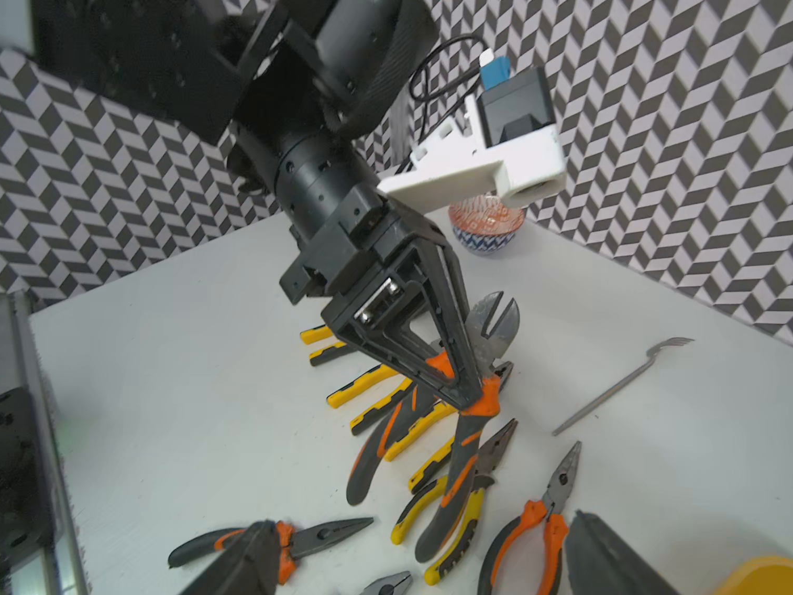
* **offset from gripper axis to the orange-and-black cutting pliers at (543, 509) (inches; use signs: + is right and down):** +4.7, +6.8
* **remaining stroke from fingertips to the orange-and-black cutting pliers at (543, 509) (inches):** 5.6
